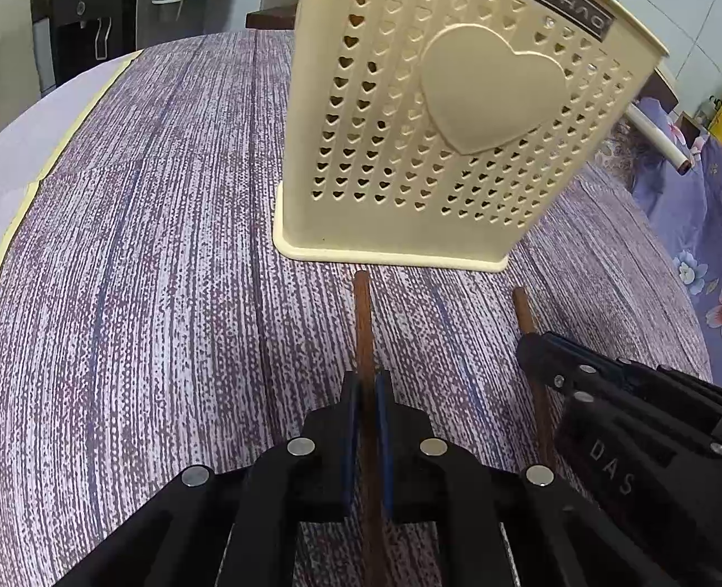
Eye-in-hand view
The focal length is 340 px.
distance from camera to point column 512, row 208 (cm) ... 14.9
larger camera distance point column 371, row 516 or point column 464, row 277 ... point column 464, row 277
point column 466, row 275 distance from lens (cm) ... 18.0
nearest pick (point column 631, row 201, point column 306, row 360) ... point column 306, row 360
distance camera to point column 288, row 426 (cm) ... 11.6
